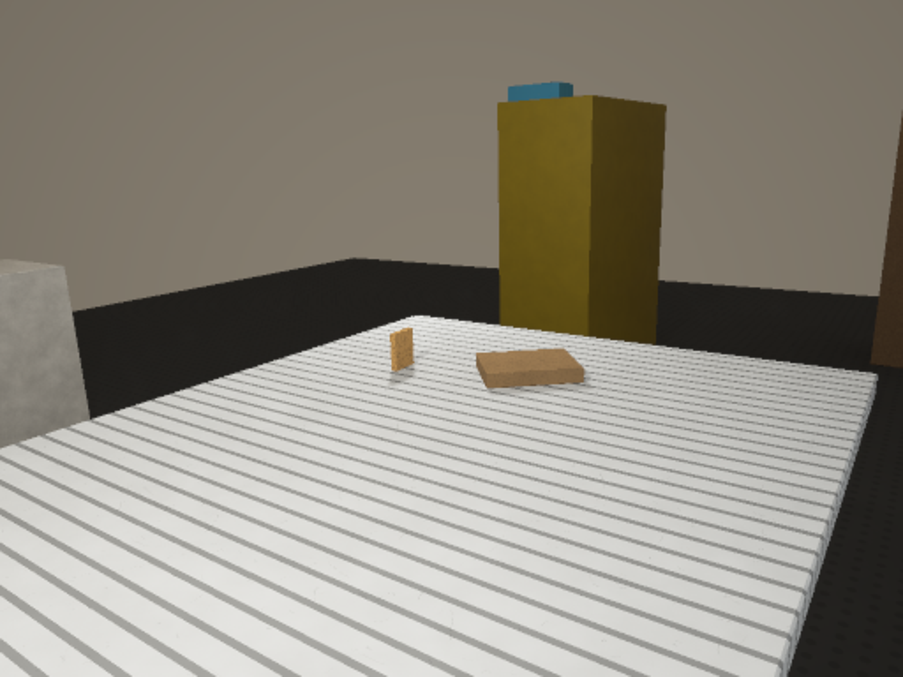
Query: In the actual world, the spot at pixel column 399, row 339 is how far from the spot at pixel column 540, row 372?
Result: 201 mm
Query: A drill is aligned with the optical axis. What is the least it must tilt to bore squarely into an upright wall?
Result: 15°
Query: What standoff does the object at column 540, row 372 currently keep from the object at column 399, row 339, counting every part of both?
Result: 90 mm
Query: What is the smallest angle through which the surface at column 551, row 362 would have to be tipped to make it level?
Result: 1°
